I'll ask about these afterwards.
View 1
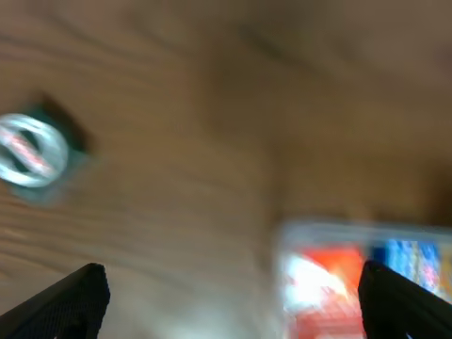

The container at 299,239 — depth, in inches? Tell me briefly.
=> Looks like 11.3 in.
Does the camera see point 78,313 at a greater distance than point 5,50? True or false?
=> false
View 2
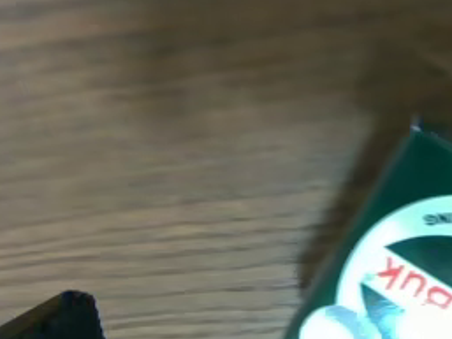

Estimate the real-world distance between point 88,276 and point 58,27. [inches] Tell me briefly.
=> Close to 2.9 in.
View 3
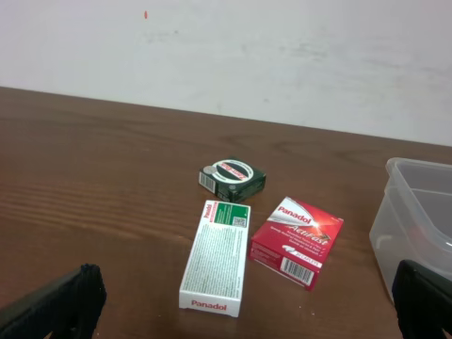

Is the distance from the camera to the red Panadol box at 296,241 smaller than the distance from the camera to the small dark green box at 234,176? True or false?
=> true
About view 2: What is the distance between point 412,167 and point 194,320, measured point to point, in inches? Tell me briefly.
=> Just about 3.4 in.
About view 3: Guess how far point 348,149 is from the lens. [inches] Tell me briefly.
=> Roughly 21.2 in from the viewpoint.
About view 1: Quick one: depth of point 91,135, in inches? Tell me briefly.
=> 11.1 in.
